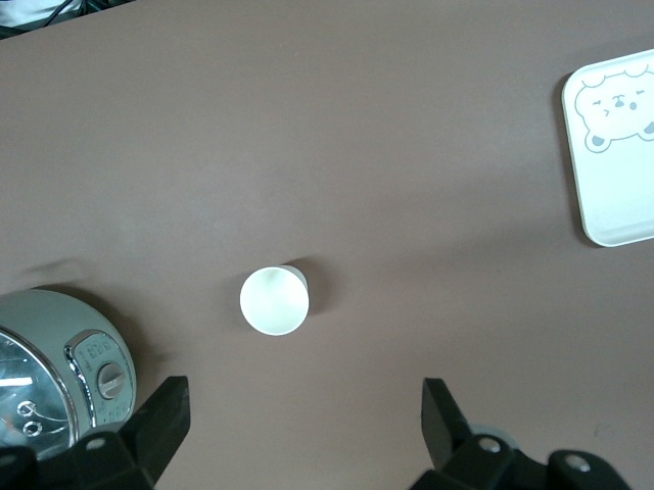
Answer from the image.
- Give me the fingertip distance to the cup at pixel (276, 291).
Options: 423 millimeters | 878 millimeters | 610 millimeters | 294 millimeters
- 294 millimeters
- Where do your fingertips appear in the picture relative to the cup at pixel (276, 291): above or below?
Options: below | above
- below
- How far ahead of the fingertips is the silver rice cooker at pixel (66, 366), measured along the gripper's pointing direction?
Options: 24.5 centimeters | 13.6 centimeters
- 24.5 centimeters
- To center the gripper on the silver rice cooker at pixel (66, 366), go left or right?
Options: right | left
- left
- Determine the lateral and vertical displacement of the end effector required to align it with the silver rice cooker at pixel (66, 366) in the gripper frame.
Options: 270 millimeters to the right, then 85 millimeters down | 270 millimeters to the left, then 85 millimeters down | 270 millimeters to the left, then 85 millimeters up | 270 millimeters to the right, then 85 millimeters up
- 270 millimeters to the left, then 85 millimeters down
